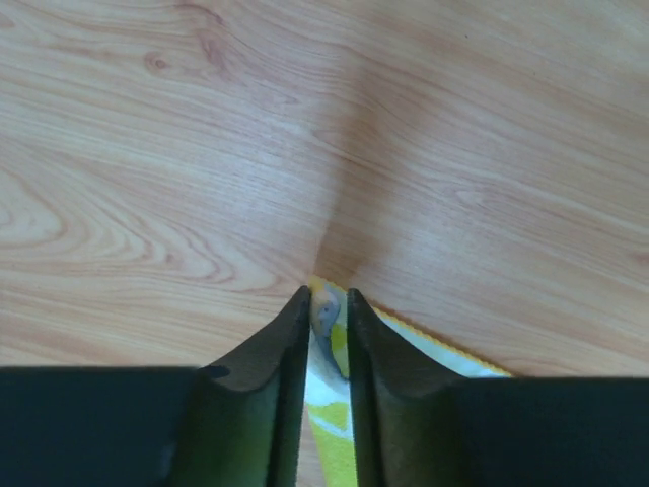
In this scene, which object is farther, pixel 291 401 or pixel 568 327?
pixel 568 327

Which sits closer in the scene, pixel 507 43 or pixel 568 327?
pixel 507 43

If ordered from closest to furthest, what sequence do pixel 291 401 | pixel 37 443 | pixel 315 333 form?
pixel 37 443 < pixel 291 401 < pixel 315 333

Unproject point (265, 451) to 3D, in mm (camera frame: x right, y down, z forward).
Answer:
(-12, 37, 71)

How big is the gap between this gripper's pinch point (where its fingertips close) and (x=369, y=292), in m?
0.021

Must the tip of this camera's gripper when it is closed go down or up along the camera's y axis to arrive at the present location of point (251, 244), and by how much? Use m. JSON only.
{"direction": "up", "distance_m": 0.021}

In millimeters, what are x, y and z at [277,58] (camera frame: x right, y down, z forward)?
(-17, -60, 126)

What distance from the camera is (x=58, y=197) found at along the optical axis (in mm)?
153

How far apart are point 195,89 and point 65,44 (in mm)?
44

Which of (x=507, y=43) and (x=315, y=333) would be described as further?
(x=315, y=333)

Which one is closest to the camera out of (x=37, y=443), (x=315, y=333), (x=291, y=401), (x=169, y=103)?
(x=37, y=443)

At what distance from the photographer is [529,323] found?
16.3 cm

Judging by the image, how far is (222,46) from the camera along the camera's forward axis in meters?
0.126

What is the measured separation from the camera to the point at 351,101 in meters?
0.131

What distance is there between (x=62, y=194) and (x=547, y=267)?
190 millimetres

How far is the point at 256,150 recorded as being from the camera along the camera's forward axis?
14.0cm

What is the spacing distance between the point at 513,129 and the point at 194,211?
4.65 inches

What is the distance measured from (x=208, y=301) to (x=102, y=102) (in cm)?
8.5

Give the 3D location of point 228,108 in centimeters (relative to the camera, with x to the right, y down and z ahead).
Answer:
(-3.5, -4.7, 13.4)

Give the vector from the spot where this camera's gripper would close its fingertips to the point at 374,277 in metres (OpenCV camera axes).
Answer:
(0.018, -0.008, 0.010)

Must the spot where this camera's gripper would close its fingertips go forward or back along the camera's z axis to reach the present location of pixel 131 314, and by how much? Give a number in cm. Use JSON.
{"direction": "forward", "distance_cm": 2.7}

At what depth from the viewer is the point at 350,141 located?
0.136 meters

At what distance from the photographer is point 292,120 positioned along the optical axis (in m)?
0.134

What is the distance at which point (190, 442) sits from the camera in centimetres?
4.2

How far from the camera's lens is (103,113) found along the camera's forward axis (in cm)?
13.8

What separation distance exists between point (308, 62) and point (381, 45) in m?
0.024
